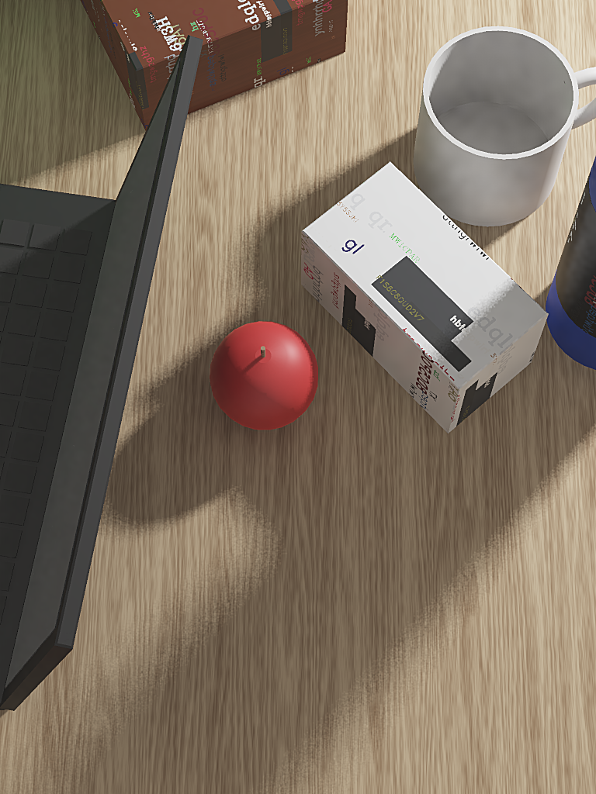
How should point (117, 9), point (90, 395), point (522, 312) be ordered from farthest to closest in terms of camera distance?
1. point (117, 9)
2. point (522, 312)
3. point (90, 395)

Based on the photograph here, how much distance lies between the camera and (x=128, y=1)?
0.949m

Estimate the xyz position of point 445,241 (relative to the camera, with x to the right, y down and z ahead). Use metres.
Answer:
(0.083, -0.087, 0.888)

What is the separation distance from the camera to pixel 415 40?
102.0 centimetres

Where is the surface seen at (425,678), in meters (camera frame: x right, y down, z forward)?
(0.070, 0.154, 0.865)

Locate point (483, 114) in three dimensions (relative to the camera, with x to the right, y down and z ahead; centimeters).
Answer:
(11.6, -17.7, 99.5)

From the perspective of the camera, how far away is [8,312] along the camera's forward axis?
3.062 feet

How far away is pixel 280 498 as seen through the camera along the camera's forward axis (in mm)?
903

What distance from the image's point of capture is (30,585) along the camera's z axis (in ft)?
2.783

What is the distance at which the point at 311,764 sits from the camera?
2.779 feet

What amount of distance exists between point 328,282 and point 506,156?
0.405 ft

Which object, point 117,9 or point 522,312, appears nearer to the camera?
point 522,312

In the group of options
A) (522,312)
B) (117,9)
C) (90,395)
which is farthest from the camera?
(117,9)

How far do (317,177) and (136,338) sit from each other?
0.288 meters

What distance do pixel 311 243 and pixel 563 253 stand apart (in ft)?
0.463

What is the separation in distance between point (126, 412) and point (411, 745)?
251mm

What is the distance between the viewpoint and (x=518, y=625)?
0.876 meters

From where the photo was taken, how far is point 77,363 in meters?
0.921

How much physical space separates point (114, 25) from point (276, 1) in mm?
98

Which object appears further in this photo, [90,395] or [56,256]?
[56,256]

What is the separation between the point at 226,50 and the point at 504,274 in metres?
0.224

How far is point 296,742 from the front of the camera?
852mm
